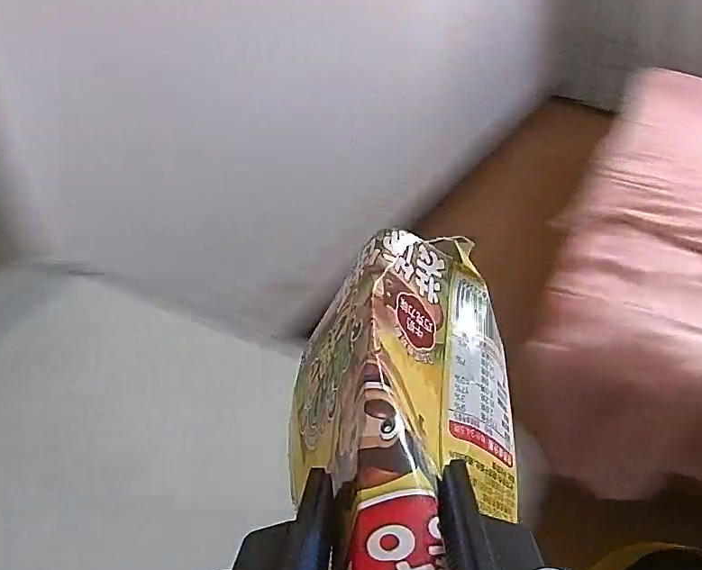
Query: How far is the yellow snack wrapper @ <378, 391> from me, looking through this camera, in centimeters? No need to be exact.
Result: 12 cm.
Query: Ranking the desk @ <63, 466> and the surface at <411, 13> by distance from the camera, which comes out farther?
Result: It would be the surface at <411, 13>.
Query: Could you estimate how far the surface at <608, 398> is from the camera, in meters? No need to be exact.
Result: That's 0.62 m.
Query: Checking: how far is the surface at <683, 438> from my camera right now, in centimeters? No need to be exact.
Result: The surface at <683, 438> sits about 59 cm away.
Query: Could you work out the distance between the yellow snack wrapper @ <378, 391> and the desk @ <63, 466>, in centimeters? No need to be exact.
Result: roughly 23 cm
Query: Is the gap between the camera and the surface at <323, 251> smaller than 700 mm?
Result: No.
